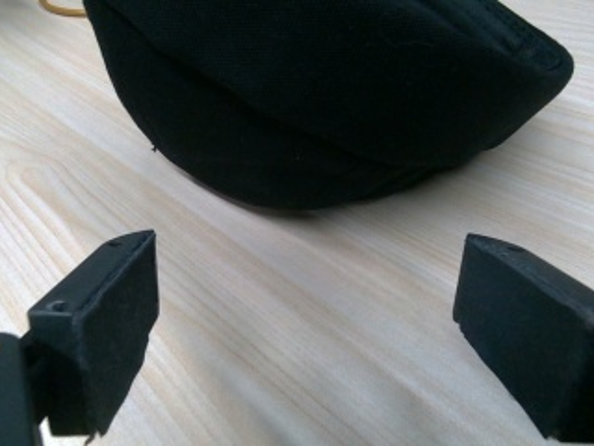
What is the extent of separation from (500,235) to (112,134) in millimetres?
194

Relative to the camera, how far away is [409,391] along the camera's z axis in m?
0.121

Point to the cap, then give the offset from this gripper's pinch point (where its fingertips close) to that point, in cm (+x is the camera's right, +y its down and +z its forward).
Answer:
(329, 91), offset (0.9, -4.5, 0.6)

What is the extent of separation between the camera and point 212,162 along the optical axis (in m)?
0.153

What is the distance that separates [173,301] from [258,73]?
0.084 m

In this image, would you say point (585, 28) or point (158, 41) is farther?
point (585, 28)

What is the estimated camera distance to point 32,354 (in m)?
0.061

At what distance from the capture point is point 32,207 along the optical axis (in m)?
0.179

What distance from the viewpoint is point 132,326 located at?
0.081 metres

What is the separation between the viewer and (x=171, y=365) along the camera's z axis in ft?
0.418

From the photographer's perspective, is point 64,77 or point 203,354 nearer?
point 203,354

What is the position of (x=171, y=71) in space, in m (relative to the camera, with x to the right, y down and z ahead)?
(-0.040, -0.048, 0.126)

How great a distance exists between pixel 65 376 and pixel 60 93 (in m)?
0.240

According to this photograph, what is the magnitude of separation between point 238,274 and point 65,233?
0.081 meters

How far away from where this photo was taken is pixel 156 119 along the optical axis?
0.145 meters

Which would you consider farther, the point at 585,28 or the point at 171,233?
the point at 585,28

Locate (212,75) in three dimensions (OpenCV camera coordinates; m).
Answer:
(-0.025, -0.044, 0.119)

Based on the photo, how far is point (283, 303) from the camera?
141mm
